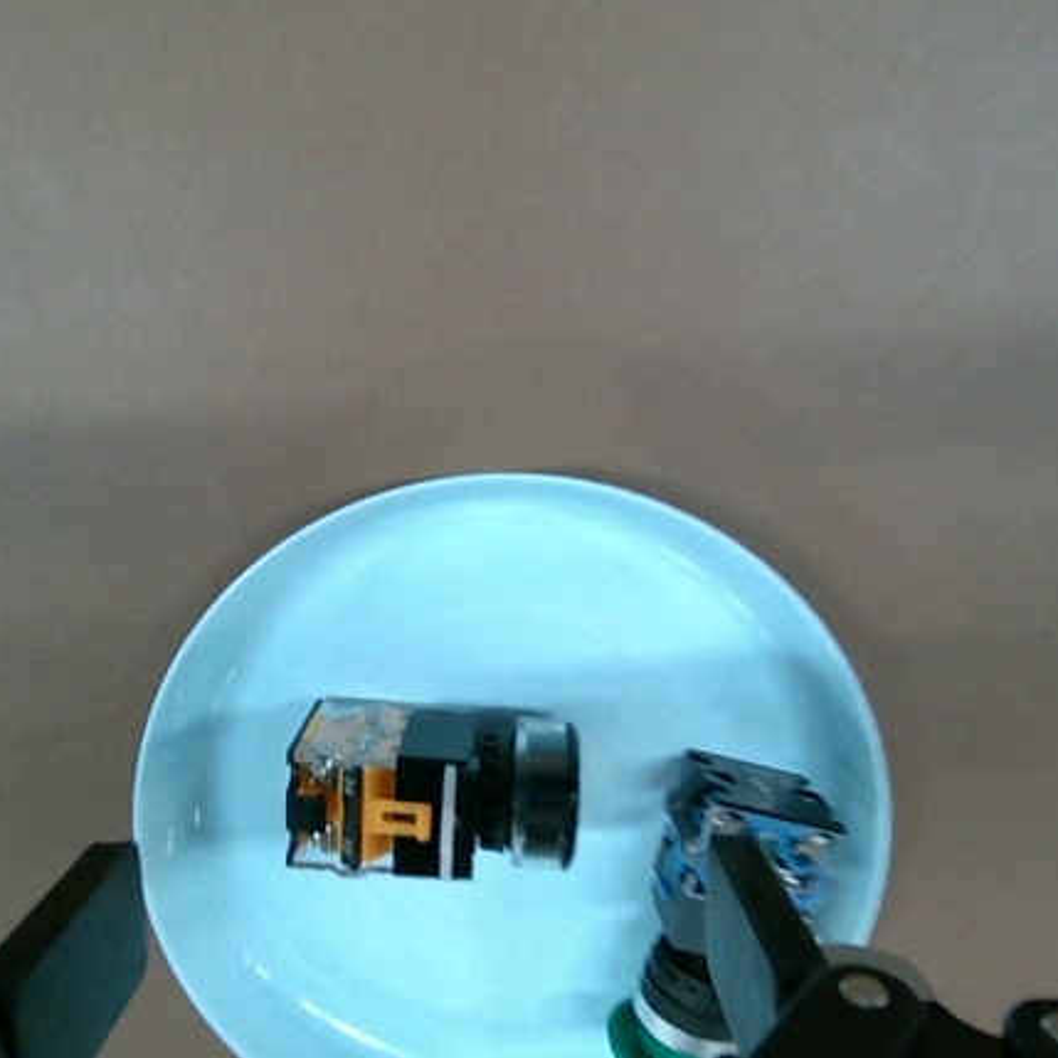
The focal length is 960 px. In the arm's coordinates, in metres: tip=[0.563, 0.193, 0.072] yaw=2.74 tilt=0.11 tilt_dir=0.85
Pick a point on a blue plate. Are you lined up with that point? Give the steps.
Blue plate: pixel (432, 610)
Spot straight below the gripper: (454, 720)
Gap right in the picture ≈ -0.007 m
Gap up in the picture ≈ 0.019 m
Picture right, in the arm's axes = (cos(yaw), sin(yaw)) = (cos(2.74), sin(2.74)) = (-0.920, 0.391)
Picture up, in the arm's axes = (-sin(yaw), cos(yaw)) = (-0.391, -0.920)
Move = gap right × picture right + gap up × picture up = -0.007 × (-0.920, 0.391) + 0.019 × (-0.391, -0.920) = (-0.001, -0.020) m
Goal = tip + move = (0.563, 0.193) + (-0.001, -0.020) = (0.562, 0.173) m
Length of the move = √((-0.001)² + (-0.020)²) = 0.02002 m
Lined up (within 0.02 m)? 0.02002 ≥ 0.02, so no
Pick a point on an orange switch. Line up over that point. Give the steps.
Orange switch: pixel (427, 792)
Spot straight below the gripper: (454, 720)
Gap right in the picture ≈ -0.006 m
Gap up in the picture ≈ -0.012 m
Picture right, in the arm's axes = (cos(yaw), sin(yaw)) = (cos(2.74), sin(2.74)) = (-0.920, 0.391)
Picture up, in the arm's axes = (-sin(yaw), cos(yaw)) = (-0.391, -0.920)
Move = gap right × picture right + gap up × picture up = -0.006 × (-0.920, 0.391) + (-0.012) × (-0.391, -0.920) = (0.010, 0.009) m
Goal = tip + move = (0.563, 0.193) + (0.010, 0.009) = (0.573, 0.202) m
Length of the move = √(0.010² + 0.009²) = 0.013 m
Lined up to begin with (within 0.02 m)? 0.013 < 0.02, so yes
